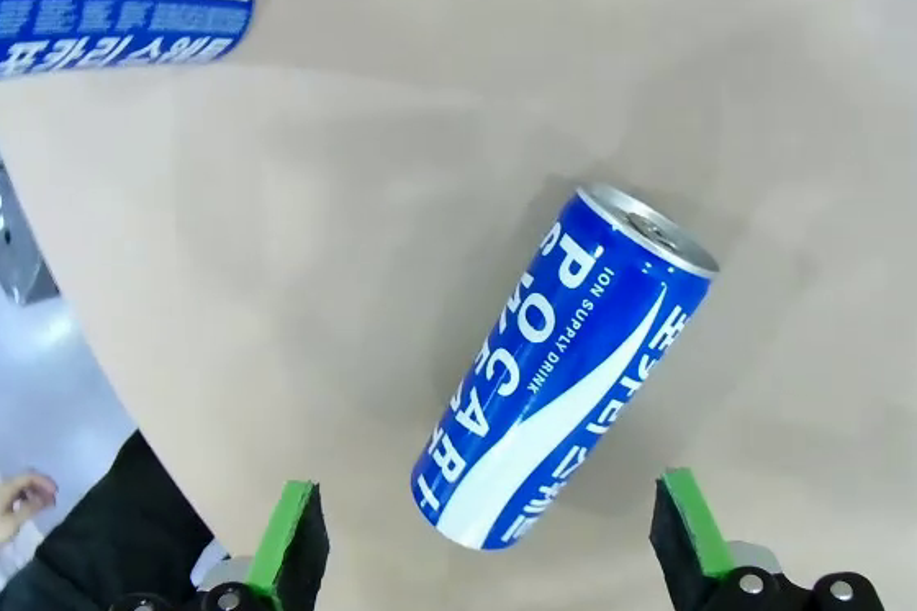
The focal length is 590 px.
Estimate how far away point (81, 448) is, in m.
1.72
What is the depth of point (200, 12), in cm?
18.1
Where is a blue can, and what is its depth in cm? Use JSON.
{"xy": [616, 279], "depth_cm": 15.9}
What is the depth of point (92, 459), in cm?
172.0
